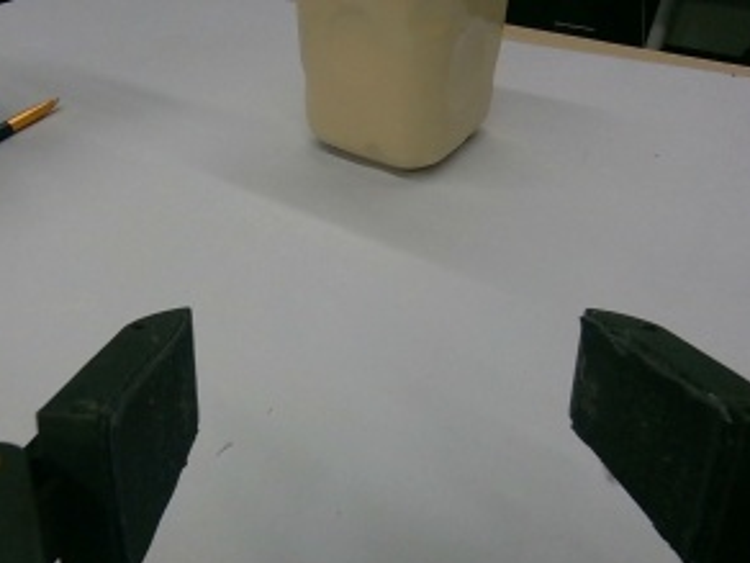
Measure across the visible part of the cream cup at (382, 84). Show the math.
Actual size ≈ 9.4 cm
Edge pixels: (306, 84), (491, 84)
Apparent size = 491 - 306 = 185 px
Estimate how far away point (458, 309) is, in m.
0.21
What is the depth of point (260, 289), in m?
0.23
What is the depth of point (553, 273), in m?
0.23
